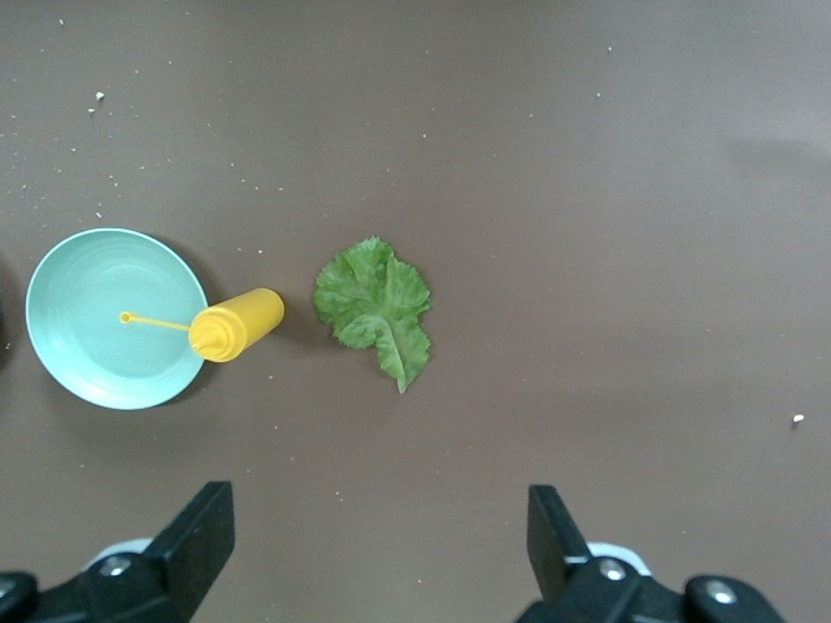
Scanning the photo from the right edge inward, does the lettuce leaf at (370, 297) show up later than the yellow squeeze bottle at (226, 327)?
No

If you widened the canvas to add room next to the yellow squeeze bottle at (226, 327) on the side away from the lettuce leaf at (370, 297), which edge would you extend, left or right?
Left

